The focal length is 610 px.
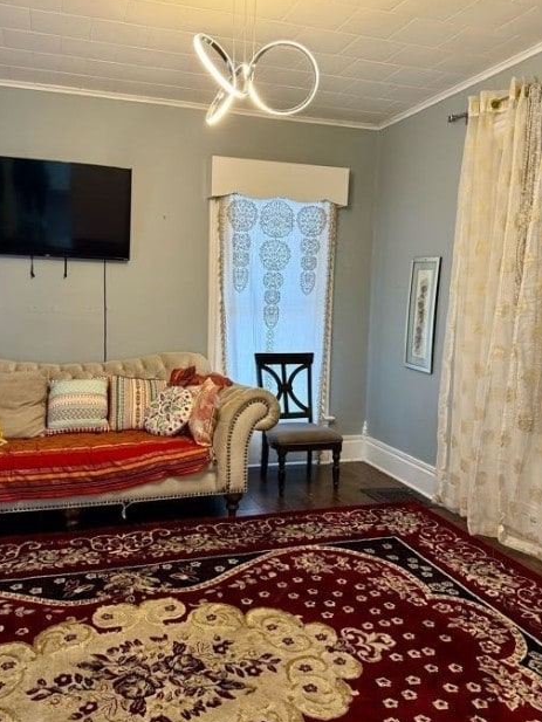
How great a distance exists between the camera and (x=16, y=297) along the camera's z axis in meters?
4.21

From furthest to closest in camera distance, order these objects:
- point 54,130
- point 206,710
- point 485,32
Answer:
1. point 54,130
2. point 485,32
3. point 206,710

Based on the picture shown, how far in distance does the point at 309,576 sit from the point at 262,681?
0.81 meters

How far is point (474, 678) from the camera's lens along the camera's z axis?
2.23 metres

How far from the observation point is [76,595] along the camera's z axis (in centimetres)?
269

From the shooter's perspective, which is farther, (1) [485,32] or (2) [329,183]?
(2) [329,183]

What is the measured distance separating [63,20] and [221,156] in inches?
62.1

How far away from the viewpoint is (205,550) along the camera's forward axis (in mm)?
3186

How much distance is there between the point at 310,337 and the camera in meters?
4.92

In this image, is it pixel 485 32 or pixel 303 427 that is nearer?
pixel 485 32

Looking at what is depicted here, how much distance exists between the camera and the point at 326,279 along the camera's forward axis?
4.88 meters

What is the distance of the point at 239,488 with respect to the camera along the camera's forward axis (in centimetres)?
367

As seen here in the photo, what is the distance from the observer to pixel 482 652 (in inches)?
94.1

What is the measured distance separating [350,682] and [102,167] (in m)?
3.46

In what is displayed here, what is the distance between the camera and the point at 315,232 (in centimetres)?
480

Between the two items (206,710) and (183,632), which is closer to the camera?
(206,710)

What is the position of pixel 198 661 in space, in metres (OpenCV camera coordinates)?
(-0.27, 1.11, 2.27)

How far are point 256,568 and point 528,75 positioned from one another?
3.03 meters

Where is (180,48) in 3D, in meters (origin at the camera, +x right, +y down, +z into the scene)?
(-0.51, -1.76, 3.43)

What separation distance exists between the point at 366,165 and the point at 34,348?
2930 mm

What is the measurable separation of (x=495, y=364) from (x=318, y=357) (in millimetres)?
1741

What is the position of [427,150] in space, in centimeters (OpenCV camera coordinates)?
(111, -149, 434)

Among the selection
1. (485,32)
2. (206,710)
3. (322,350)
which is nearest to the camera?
(206,710)
